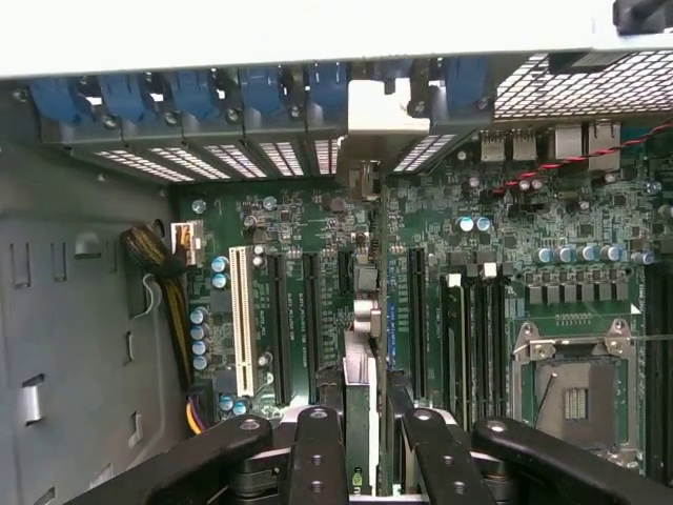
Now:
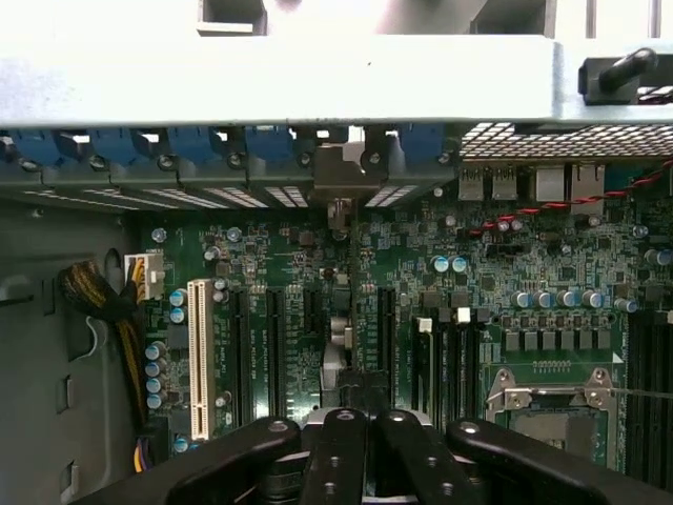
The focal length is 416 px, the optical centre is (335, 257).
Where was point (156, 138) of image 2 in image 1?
[223, 94]
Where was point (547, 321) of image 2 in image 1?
[567, 276]
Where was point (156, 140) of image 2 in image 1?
[223, 96]
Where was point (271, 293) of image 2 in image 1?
[308, 255]
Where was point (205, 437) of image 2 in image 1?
[250, 394]
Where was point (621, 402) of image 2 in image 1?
[640, 351]
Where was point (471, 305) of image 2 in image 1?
[496, 262]
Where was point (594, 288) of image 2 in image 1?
[611, 243]
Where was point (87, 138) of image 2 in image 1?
[161, 96]
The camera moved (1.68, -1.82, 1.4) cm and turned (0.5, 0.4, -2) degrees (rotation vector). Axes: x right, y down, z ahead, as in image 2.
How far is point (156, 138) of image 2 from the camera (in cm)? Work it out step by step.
In image 1: (223, 94)
Lens distortion: small
Without the rotation = (223, 94) rotated by (-0.5, -0.4, 2) degrees = (226, 94)
Parallax in x = 226 − 156 = 70 px
Pixels from centre = 226 − 335 = -109 px
Depth = (focal length × move right − pixels from centre × move ahead) / parallax = (416 × 1.68 − (-109) × 1.4) / 70 = (698.88 − (-152.6)) / 70 = 851.48 / 70 = 12.2 cm
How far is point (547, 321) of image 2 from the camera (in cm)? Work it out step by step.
In image 1: (567, 276)
Lens distortion: small
Without the rotation = (567, 276) rotated by (-0.5, -0.4, 2) degrees = (562, 288)
Parallax in y = 288 − 321 = -33 px
Pixels from centre = 288 − 257 = 31 px
Depth = (focal length × move down − pixels from centre × move ahead) / parallax = (416 × (-1.82) − 31 × 1.4) / (-33) = (-757.12 − 43.4) / (-33) = -800.52 / (-33) = 24.3 cm
